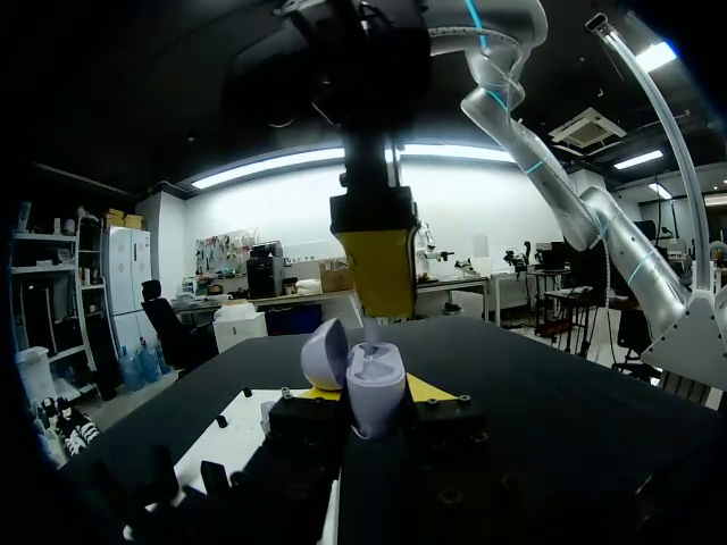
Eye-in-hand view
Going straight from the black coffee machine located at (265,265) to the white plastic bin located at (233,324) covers 86.2 centimeters.
